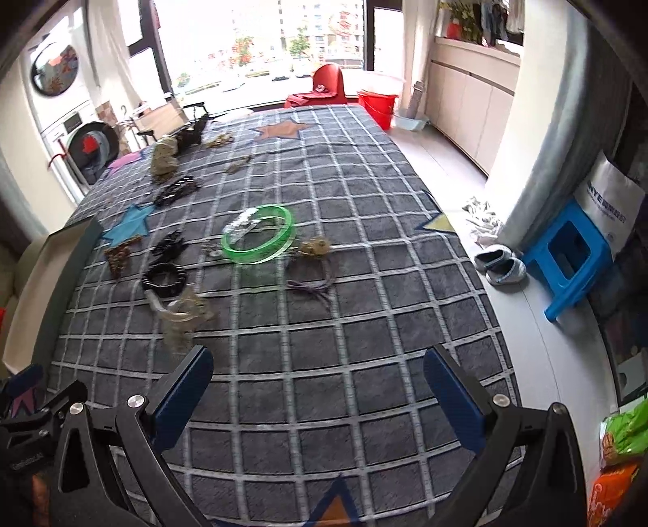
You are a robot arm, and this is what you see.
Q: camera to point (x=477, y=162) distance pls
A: It's about 124.3 centimetres away.
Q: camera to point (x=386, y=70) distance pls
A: It's about 147.7 centimetres away.
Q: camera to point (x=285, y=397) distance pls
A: It's about 16.5 centimetres away.
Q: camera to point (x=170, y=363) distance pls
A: It's about 18.1 centimetres away.
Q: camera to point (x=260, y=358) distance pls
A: It's about 18.3 centimetres away.
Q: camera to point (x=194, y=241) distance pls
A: It's about 26.4 centimetres away.
